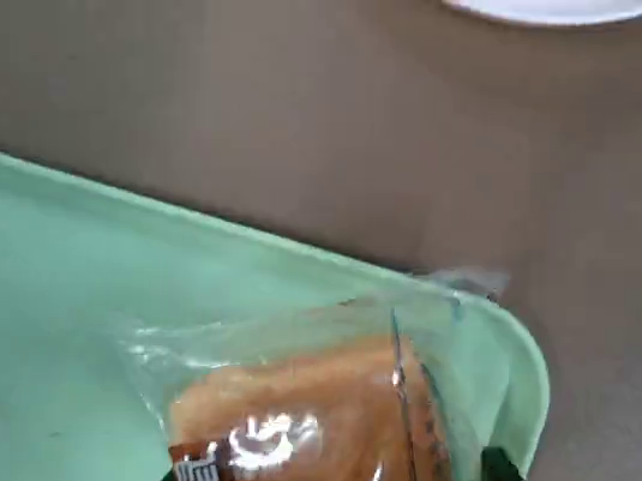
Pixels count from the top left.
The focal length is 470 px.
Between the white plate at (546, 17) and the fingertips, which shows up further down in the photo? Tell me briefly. In the photo, the fingertips appear further down.
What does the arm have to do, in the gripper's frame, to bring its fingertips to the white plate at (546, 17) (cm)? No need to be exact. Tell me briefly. Shift 6 cm to the right, 14 cm up and 1 cm forward.
